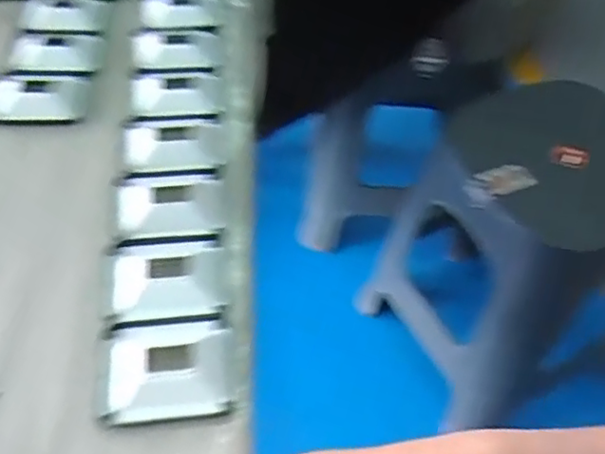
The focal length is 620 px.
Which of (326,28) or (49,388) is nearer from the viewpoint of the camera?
(49,388)

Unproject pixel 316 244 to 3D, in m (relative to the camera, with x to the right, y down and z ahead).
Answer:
(0.033, 0.041, 1.450)

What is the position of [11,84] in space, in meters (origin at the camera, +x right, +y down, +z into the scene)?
(-0.254, -0.125, 0.538)

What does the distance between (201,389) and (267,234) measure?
107.6 cm

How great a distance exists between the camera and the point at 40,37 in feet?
1.91

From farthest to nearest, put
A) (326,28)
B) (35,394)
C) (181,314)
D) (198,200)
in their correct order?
(326,28), (198,200), (181,314), (35,394)

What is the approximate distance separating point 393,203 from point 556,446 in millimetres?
1054

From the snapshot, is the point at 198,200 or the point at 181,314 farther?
the point at 198,200

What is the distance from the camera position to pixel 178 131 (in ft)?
1.67

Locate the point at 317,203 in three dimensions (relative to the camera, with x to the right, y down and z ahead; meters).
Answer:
(0.033, -0.051, 1.357)

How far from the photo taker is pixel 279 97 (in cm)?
156.3

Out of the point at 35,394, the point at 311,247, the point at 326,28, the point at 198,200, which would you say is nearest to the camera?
the point at 35,394

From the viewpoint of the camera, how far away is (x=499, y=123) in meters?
1.34

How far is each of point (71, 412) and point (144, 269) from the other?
0.10 meters

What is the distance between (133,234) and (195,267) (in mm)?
62

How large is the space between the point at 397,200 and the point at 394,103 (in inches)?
12.14

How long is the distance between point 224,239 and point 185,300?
7.0 centimetres

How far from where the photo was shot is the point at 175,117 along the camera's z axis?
1.753ft

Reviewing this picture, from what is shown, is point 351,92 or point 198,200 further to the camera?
point 351,92

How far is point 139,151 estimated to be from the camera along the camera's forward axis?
0.51 metres

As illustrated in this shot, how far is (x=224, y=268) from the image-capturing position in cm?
44.5

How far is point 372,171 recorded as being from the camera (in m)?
1.73

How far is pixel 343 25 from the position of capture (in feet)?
4.23
